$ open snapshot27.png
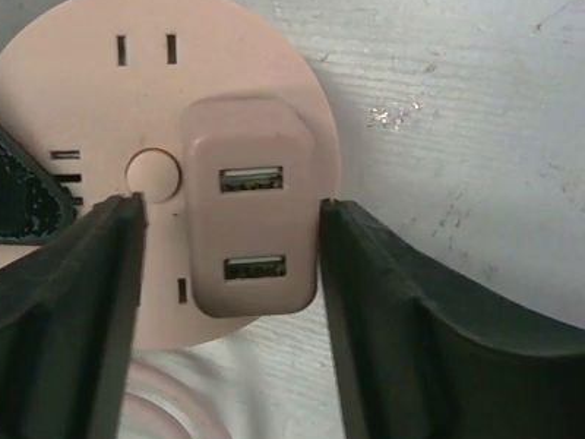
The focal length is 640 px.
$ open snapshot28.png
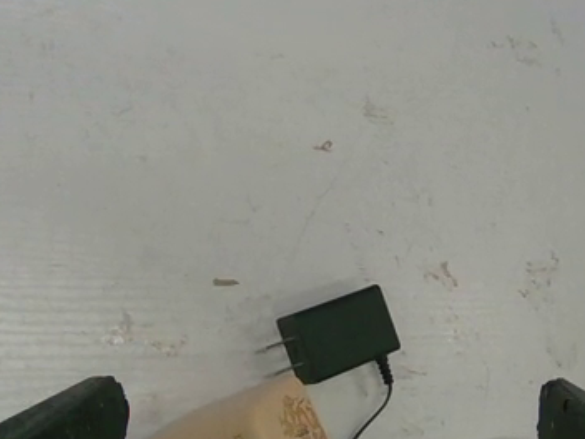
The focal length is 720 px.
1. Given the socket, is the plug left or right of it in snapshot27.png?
Right
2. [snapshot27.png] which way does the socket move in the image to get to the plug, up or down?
Down
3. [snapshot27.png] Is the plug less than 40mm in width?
Yes
